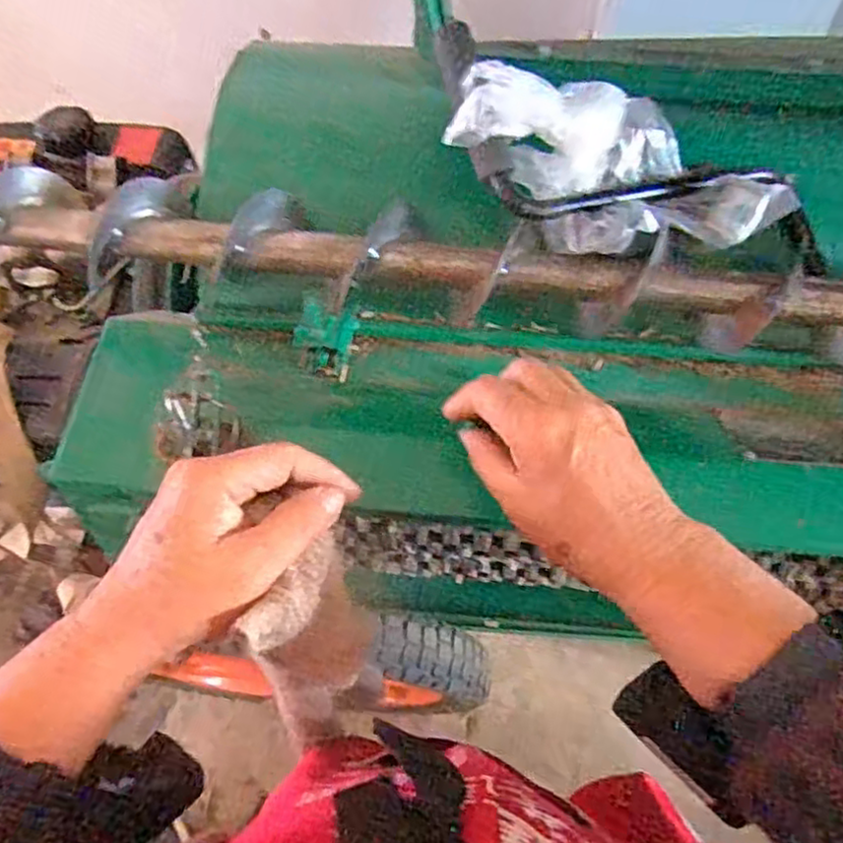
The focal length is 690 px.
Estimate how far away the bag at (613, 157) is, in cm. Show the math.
Edge pixels: (464, 74), (737, 246)
Real size: about 19.1 cm
Size in pixels = sqrt((737 - 464)^2 + (246 - 74)^2) = 323 px
Depth = focal length * real size / size in pixels = 690 * 19.1 / 323 = 40.8 cm
